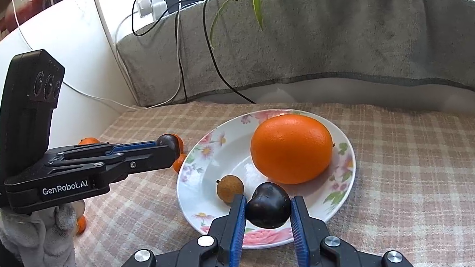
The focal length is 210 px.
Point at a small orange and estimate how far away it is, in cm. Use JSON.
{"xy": [292, 147], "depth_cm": 17.2}
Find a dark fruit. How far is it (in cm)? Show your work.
Position in the image: (269, 206)
Endpoints: (252, 196), (288, 218)
Apparent span = sqrt((288 - 252)^2 + (218 - 196)^2) = 42 px
True span: about 2.4 cm
Depth = focal length * true span / apparent span = 210 * 2.4 / 42 = 12.0 cm
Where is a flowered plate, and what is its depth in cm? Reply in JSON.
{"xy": [222, 153], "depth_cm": 24.9}
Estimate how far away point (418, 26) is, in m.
0.177
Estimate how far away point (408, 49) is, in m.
0.198
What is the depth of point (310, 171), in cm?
17.9
